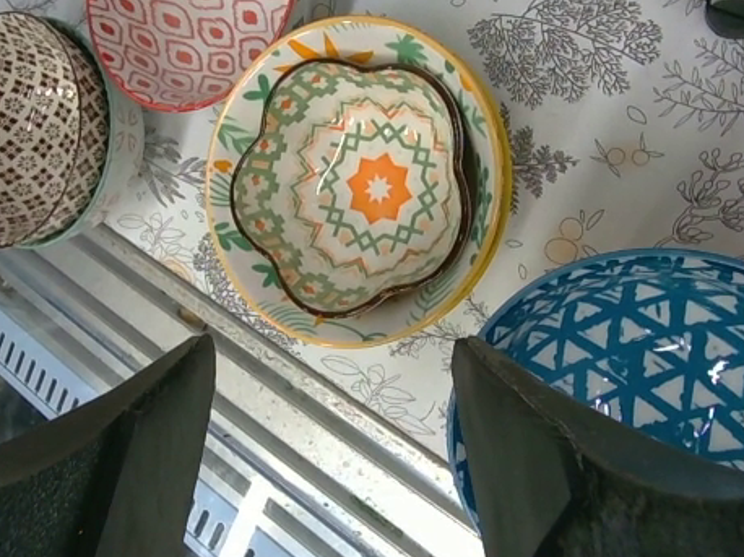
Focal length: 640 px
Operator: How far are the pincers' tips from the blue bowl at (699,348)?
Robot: about 13.1 cm
